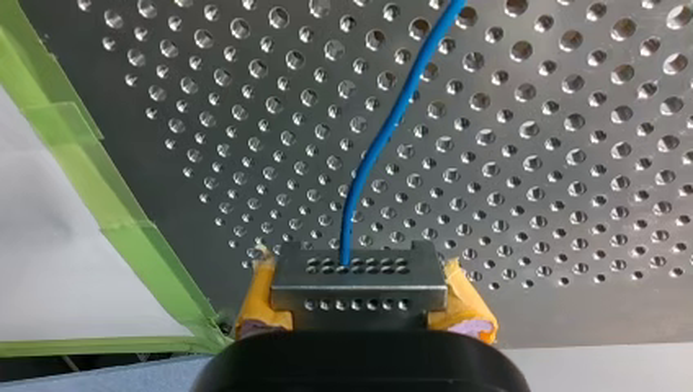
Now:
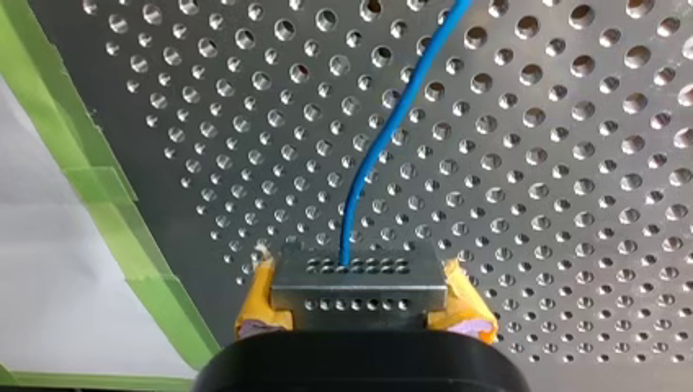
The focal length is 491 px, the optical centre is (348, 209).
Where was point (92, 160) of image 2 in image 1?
[51, 97]
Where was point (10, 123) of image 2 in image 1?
out of view
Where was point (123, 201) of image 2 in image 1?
[89, 143]
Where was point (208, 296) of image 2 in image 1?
[188, 242]
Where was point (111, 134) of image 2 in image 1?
[68, 63]
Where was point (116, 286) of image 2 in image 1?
[92, 239]
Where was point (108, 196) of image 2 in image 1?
[72, 136]
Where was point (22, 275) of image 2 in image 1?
out of view
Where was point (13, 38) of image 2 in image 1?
out of view
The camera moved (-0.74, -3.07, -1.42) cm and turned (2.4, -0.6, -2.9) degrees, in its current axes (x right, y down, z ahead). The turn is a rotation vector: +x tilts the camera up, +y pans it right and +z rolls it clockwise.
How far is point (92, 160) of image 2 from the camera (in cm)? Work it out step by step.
Match in image 1: (51, 97)
Lens distortion: small
Without the rotation = (51, 97) rotated by (-2.4, 0.6, 2.9) degrees = (66, 105)
Parallax in y = 105 − 160 = -55 px
Pixels from centre = 105 − 209 = -104 px
Depth = (focal length × move down − pixels from centre × move ahead) ÷ parallax = (491 × (-3.07) − (-104) × (-1.42)) ÷ (-55) = (-1507.37 − 147.68) ÷ (-55) = -1655.05 ÷ (-55) = 30.1 cm
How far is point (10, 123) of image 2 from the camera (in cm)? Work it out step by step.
Match in image 1: out of view, so can't triangulate
Estimated depth ≈ 29.2 cm
